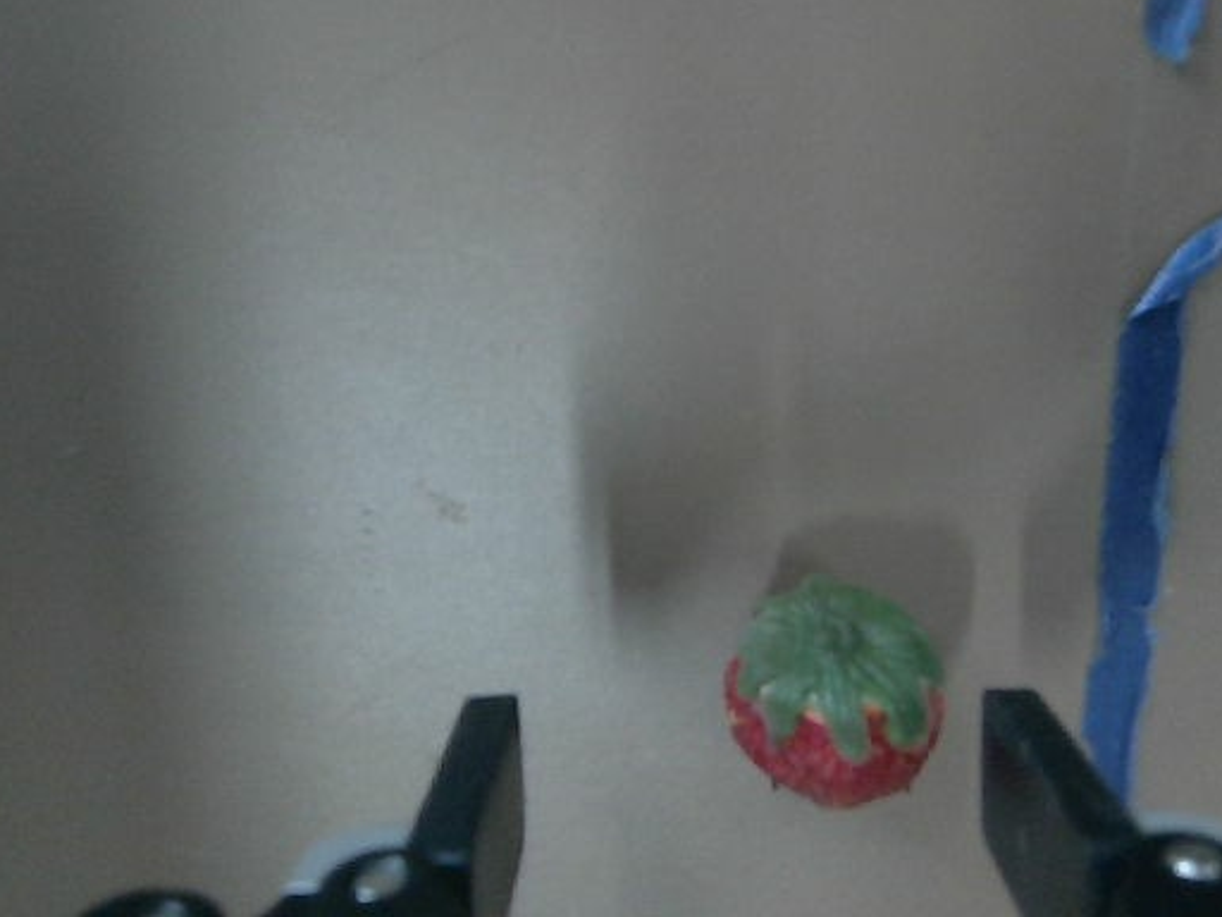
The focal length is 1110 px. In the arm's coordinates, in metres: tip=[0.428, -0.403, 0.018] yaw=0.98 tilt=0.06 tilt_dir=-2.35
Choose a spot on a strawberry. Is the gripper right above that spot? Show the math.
Strawberry: pixel (834, 679)
Where the gripper would land: (748, 721)
Gap right in the picture ≈ 0.012 m
Gap up in the picture ≈ 0.008 m
Picture right, in the arm's axes = (cos(yaw), sin(yaw)) = (cos(0.98), sin(0.98)) = (0.557, 0.830)
Picture up, in the arm's axes = (-sin(yaw), cos(yaw)) = (-0.830, 0.557)
Move = gap right × picture right + gap up × picture up = 0.012 × (0.557, 0.830) + 0.008 × (-0.830, 0.557) = (0.000, 0.014) m
New position = tip + move = (0.428, -0.403) + (0.000, 0.014) = (0.428, -0.389) m
Length of the move = √(0.000² + 0.014²) = 0.014 m
Lined up (within 0.02 m)? 0.014 < 0.02, so yes
